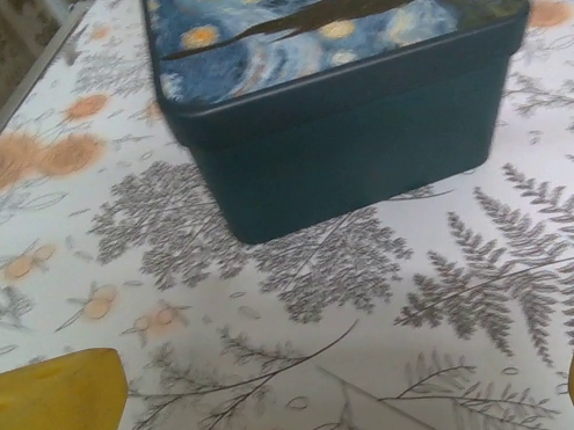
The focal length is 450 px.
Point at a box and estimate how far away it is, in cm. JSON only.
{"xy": [331, 55], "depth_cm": 14.3}
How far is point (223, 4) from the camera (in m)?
0.168
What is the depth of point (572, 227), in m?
0.181
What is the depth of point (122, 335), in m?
0.173
